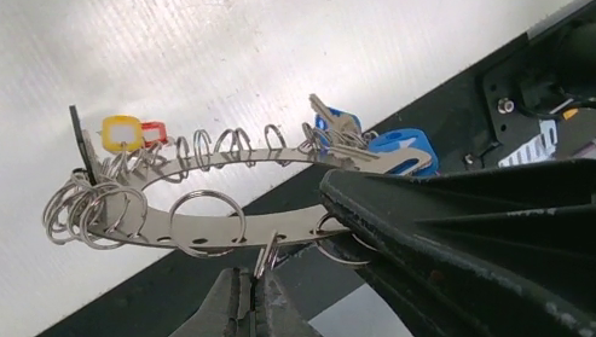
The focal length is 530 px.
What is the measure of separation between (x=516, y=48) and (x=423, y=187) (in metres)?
0.349

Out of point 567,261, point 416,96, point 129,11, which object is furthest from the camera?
point 416,96

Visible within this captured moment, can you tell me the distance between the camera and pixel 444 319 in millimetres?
129

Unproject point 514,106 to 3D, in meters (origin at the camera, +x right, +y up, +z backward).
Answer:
(0.188, 0.053, -0.479)

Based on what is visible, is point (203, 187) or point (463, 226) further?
point (203, 187)

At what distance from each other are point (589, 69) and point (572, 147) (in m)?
0.098

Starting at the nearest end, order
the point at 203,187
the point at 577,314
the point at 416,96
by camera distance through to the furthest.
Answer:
the point at 577,314, the point at 203,187, the point at 416,96

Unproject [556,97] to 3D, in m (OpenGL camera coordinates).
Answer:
(0.230, 0.062, -0.492)

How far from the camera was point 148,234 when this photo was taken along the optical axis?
0.176m

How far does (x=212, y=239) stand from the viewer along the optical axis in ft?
0.568

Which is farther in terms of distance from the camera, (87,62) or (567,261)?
(87,62)

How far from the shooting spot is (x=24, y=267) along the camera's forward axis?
0.340 meters

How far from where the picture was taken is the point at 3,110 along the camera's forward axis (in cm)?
31.4

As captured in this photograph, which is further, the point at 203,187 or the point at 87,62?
the point at 203,187

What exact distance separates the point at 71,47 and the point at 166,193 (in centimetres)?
11.3

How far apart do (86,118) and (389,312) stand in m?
0.311

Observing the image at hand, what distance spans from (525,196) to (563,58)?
0.372m

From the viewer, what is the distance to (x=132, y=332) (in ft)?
1.250

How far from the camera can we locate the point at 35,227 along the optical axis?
13.27 inches

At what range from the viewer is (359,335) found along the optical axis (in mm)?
473

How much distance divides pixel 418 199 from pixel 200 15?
0.242m

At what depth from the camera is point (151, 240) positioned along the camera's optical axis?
0.571ft

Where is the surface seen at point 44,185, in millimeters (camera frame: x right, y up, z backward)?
(-167, -11, -333)
